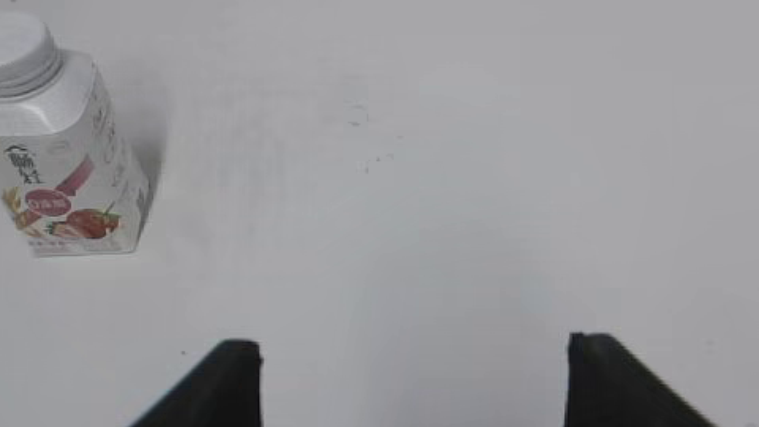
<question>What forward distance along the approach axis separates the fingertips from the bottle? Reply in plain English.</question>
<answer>It's 24.8 cm.</answer>
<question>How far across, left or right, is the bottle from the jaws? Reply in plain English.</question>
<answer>Should be 16.3 cm to the left.</answer>
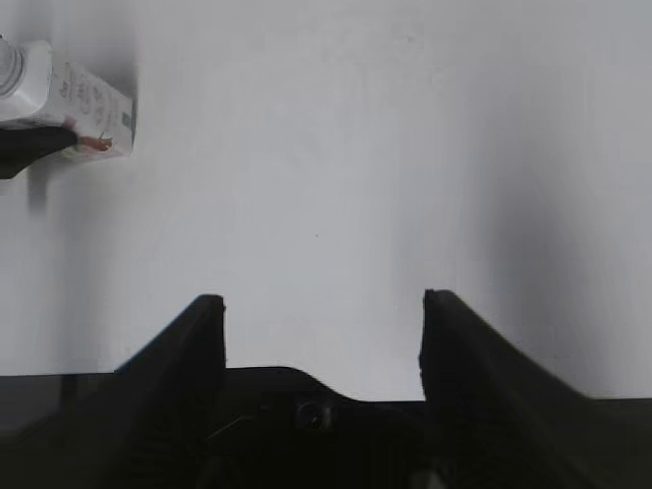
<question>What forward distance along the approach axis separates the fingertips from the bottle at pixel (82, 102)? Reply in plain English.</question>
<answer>It's 28.1 cm.</answer>
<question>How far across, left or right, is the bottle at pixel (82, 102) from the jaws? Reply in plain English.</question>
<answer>Should be 17.2 cm to the left.</answer>
